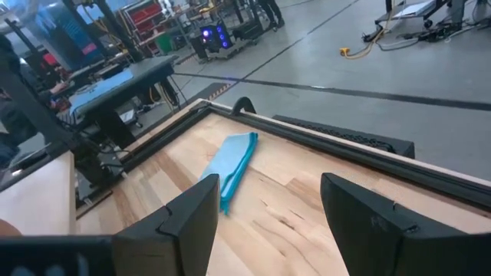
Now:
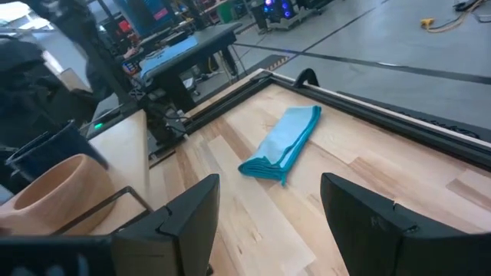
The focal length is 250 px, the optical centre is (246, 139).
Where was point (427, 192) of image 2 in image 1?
hidden
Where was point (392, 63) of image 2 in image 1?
[322, 85]
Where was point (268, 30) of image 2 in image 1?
[208, 59]
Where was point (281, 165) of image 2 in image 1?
[223, 195]
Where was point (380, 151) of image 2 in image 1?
[312, 170]
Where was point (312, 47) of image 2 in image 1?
[251, 74]
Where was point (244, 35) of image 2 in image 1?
[184, 65]
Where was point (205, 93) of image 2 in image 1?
[147, 125]
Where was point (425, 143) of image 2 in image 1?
[347, 159]
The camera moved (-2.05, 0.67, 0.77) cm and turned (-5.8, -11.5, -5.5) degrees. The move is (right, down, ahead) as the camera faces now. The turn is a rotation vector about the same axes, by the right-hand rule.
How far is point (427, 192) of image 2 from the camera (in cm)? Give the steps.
Same point in image 1: hidden, so can't triangulate
Depth by eye ≈ 30.9 cm
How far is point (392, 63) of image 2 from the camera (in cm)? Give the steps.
Same point in image 1: (322, 85)
Lens distortion: small
Corrected for the turn = (322, 85) rotated by (5.8, 11.5, 5.5) degrees = (391, 63)
Shift in x = 391 − 392 = -1 px, too small to triangulate
Depth by eye ≈ 227.6 cm
